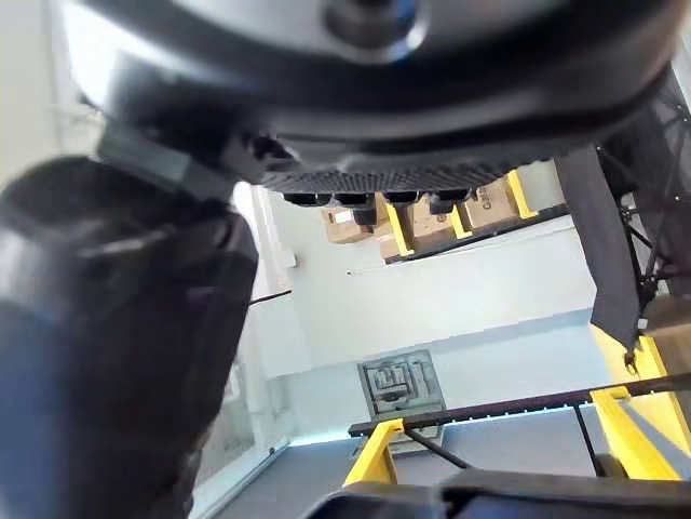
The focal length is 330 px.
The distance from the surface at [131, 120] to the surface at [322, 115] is 26 mm.
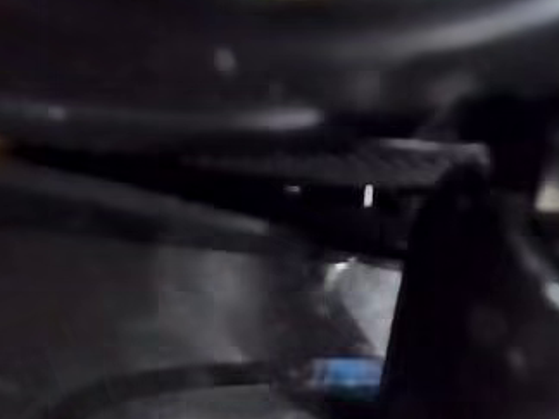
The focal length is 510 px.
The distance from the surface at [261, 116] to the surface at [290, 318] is 49 mm.
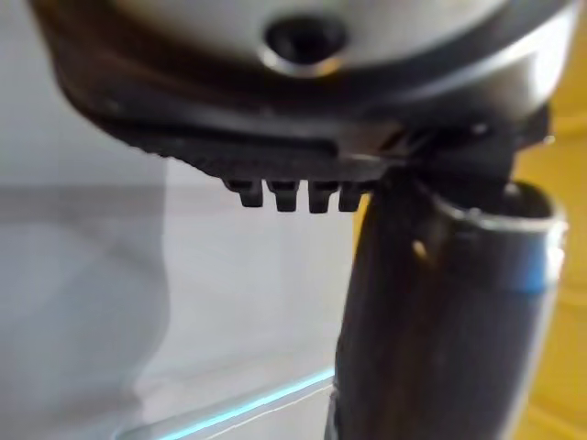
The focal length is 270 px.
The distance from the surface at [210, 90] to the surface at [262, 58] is 9 mm.
